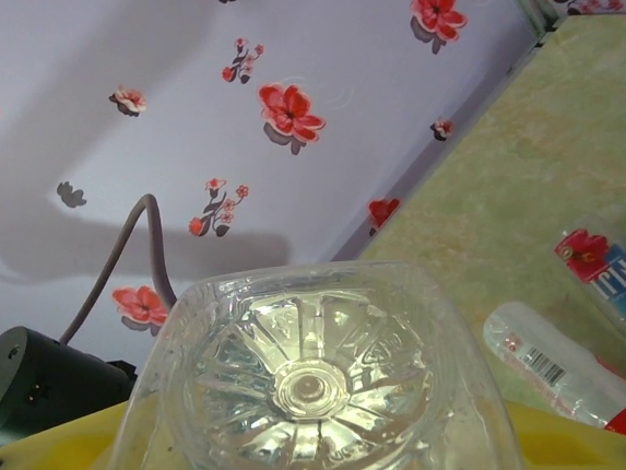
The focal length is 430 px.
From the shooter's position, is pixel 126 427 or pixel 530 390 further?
pixel 530 390

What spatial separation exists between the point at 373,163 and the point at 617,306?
1.478 ft

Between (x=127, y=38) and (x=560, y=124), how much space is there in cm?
57.3

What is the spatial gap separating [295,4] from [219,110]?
7.17 inches

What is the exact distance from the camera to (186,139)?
2.059 feet

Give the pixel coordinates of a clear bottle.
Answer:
[310, 389]

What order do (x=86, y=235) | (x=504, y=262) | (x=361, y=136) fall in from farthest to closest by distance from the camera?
(x=361, y=136) → (x=86, y=235) → (x=504, y=262)

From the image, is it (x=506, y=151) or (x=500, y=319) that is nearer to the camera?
(x=500, y=319)

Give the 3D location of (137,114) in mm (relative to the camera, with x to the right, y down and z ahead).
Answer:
(-247, -169, 593)

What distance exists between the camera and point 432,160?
30.20 inches

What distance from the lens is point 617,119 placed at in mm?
492

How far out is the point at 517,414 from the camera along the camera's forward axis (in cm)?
7.4

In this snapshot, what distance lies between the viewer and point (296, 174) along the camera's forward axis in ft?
2.303

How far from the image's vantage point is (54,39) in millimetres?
529

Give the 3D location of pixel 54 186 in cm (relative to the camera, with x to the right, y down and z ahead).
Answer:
(-36.8, -6.9, 59.7)

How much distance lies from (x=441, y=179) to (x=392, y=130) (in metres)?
0.125

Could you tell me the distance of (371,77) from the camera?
67.1 centimetres

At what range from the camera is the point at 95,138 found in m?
0.589
